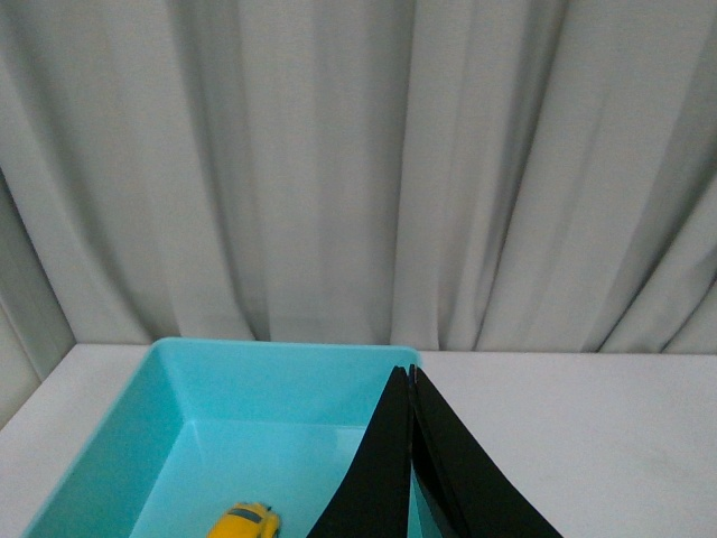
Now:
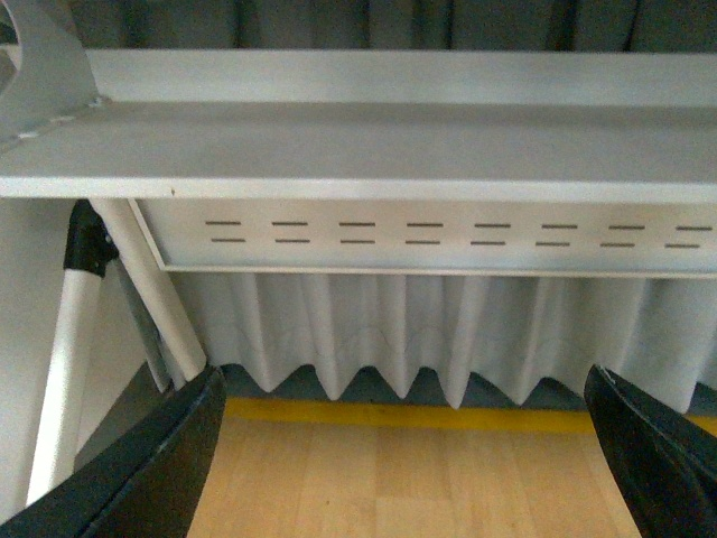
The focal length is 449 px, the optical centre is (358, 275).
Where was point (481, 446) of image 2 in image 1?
hidden
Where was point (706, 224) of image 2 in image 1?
out of view
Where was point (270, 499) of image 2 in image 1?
out of view
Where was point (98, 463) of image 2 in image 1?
on the gripper
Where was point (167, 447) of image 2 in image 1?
on the gripper
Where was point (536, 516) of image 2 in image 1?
out of view
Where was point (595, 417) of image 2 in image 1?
on the gripper
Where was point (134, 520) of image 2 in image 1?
on the gripper
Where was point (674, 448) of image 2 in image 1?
on the gripper
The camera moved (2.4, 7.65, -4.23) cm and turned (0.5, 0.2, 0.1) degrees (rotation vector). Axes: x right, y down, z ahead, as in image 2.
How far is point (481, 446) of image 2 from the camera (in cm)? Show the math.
In image 1: hidden, so can't triangulate
Estimated depth ≈ 75.9 cm
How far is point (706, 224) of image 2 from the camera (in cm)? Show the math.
In image 1: out of view, so can't triangulate
Estimated depth ≈ 58.6 cm
